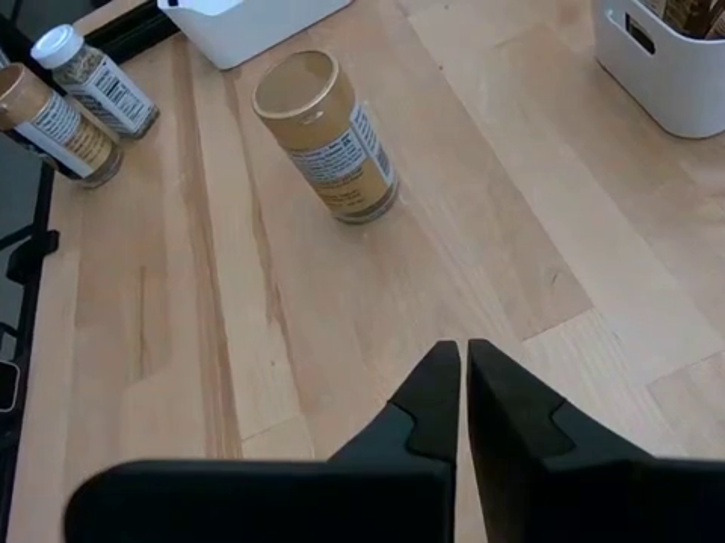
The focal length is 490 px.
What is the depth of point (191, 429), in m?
0.325
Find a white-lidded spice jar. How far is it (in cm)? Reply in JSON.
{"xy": [89, 76], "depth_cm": 45.8}
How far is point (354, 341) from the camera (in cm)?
31.9
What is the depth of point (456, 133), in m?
0.380
